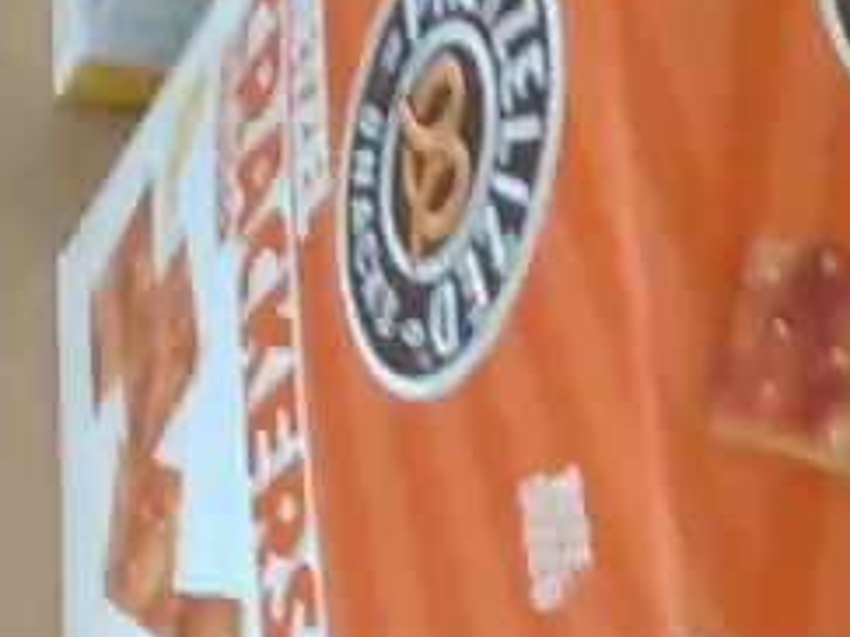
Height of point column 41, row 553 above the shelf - 0 mm.
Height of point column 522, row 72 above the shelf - 192 mm.
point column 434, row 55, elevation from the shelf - 173 mm.
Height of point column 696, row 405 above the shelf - 209 mm.
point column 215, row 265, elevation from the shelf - 99 mm.
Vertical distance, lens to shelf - 369 mm.
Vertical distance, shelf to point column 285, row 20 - 129 mm.
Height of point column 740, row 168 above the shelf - 210 mm.
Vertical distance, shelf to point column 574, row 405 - 196 mm.
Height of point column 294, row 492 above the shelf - 124 mm.
